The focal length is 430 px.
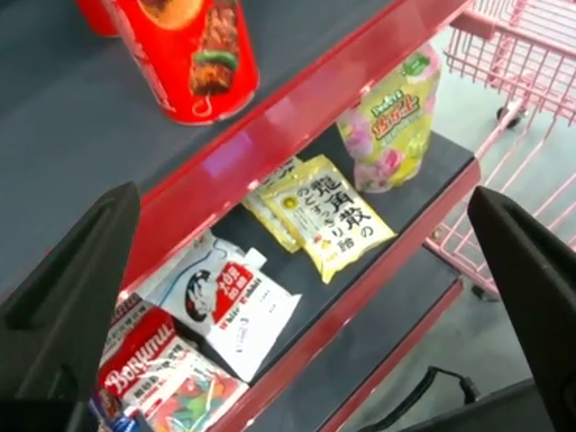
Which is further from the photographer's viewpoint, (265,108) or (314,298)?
(314,298)

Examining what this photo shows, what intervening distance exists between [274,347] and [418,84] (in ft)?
1.38

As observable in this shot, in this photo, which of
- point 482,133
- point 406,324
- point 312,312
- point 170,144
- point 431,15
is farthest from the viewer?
point 482,133

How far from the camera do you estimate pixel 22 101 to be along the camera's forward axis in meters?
0.31

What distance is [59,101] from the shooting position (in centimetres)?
30.0

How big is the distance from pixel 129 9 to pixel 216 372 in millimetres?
494

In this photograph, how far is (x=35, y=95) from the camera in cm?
30.9

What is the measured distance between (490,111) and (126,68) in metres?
1.30

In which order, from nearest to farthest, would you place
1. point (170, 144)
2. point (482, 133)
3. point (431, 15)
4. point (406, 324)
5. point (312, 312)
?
1. point (170, 144)
2. point (431, 15)
3. point (312, 312)
4. point (406, 324)
5. point (482, 133)

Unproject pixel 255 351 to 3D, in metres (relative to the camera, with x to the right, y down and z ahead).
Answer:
(-0.046, 0.188, 0.592)

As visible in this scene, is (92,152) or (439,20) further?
(439,20)

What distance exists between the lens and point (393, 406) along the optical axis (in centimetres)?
98.1

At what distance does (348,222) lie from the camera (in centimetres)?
66.2

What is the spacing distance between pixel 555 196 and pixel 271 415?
2.878ft

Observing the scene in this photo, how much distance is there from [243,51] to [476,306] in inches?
39.65

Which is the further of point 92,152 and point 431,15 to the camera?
point 431,15

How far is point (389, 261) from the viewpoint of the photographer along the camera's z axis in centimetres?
67.4

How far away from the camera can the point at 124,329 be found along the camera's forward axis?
624 mm

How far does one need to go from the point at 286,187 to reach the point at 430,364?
60.4cm

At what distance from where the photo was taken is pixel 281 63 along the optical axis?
27.0 cm

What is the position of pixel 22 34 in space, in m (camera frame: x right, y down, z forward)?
(-0.230, -0.157, 0.365)

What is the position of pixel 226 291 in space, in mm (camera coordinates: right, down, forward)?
(-89, 109, 612)

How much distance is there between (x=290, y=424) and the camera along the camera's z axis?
912 millimetres
